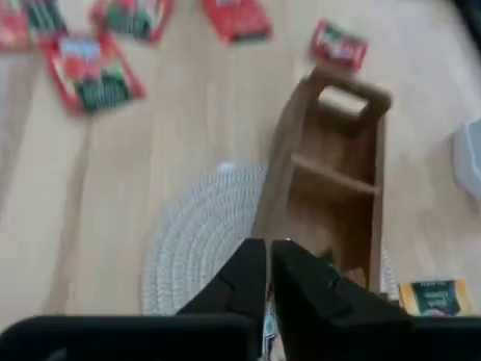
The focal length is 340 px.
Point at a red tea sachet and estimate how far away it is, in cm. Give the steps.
Pixel: (98, 82)
Endpoints: (58, 86), (123, 58)
Size in pixels = √((123 − 58)² + (86 − 58)²) = 71 px
Real size ≈ 6.3 cm
Depth = focal length × real size / size in pixels = 340 × 6.3 / 71 = 30.2 cm
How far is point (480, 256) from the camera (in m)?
0.32
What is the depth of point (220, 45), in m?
0.35
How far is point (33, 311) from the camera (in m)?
0.20
